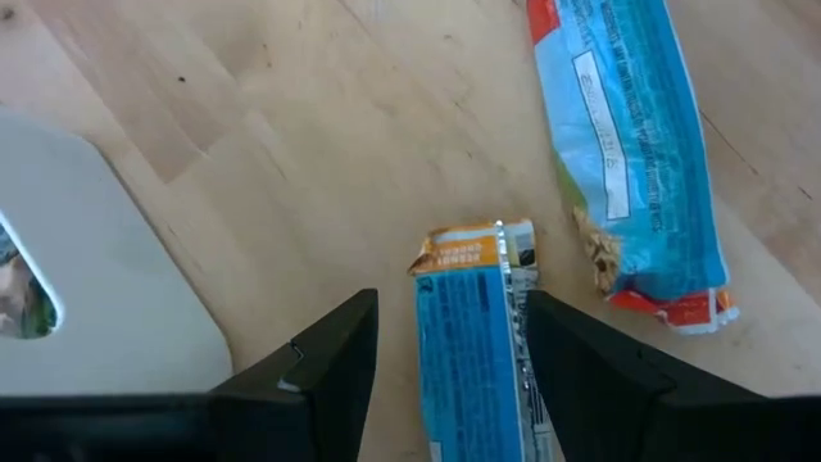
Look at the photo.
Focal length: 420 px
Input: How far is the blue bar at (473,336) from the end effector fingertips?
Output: approx. 12 millimetres
